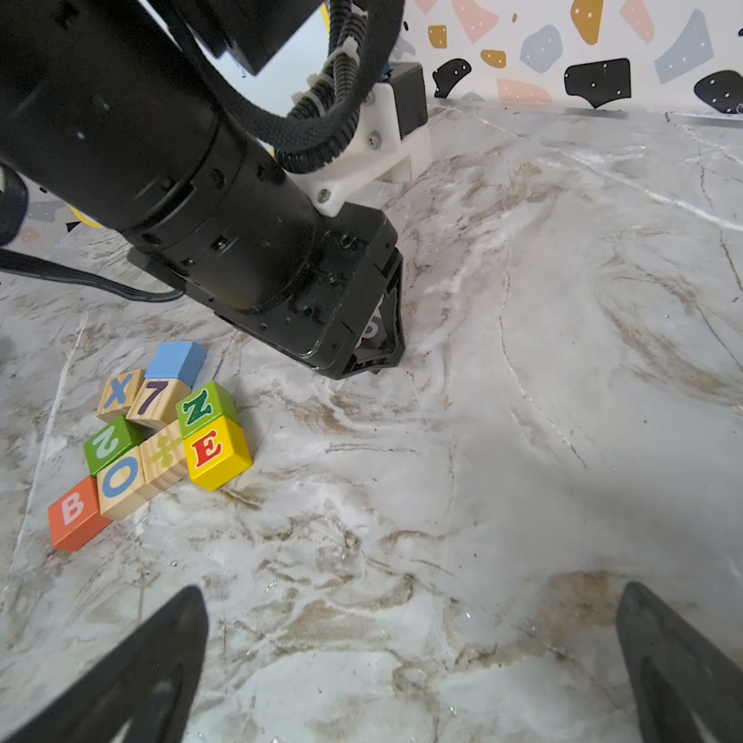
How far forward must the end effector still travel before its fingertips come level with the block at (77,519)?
11.8 centimeters
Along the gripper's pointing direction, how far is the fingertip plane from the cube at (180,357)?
20.3 centimeters
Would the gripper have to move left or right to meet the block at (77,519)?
left
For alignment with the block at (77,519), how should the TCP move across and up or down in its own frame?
left: 20.0 centimeters, then down: 9.6 centimeters
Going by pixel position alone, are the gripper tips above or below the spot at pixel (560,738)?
above
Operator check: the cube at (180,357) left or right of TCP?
left
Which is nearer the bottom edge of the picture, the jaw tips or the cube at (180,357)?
the jaw tips
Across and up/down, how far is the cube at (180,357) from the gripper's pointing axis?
left: 16.7 centimeters, then down: 3.7 centimeters
